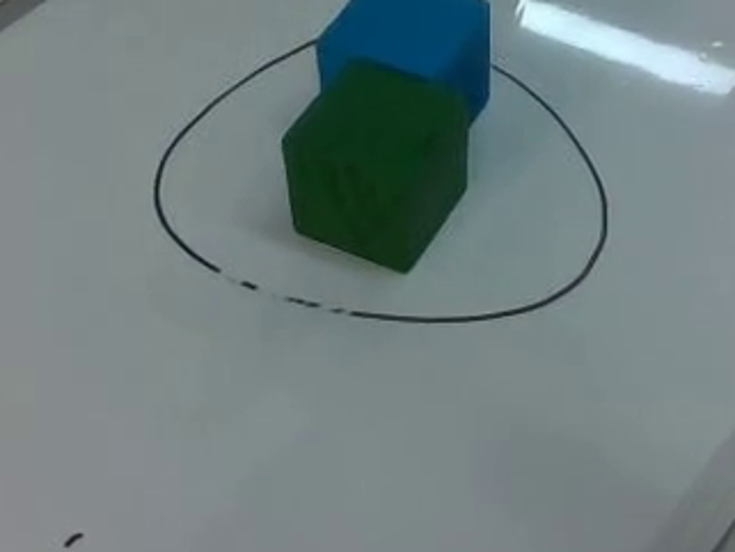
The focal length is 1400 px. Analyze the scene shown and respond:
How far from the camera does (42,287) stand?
0.52 metres

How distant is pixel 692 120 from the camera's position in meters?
0.55

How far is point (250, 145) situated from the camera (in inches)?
22.09

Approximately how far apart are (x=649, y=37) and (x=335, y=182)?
0.18 m

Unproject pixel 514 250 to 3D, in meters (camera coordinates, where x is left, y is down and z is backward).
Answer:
(-0.054, -0.009, -0.514)

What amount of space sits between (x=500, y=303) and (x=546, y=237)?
1.44 inches

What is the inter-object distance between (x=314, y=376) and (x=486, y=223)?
9.3 cm

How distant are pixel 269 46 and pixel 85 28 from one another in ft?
0.27

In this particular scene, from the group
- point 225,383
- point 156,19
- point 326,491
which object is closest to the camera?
point 326,491

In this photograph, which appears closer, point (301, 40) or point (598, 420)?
point (598, 420)

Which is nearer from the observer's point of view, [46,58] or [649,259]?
[649,259]

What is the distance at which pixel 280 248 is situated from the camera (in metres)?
0.52

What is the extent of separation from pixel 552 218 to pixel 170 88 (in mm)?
174

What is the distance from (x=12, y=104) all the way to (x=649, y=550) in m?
0.32

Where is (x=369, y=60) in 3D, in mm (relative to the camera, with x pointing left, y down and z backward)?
(-1, -78, -507)

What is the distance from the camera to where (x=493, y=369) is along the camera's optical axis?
0.48 m

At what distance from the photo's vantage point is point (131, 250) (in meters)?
0.53

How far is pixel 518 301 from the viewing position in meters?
0.50

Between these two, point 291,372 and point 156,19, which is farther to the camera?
point 156,19

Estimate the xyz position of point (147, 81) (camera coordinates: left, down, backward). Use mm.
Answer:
(92, -81, -592)

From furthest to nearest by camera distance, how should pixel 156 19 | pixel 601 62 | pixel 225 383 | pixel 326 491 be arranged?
pixel 156 19
pixel 601 62
pixel 225 383
pixel 326 491

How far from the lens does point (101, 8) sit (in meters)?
0.63

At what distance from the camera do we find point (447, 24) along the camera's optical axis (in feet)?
1.70
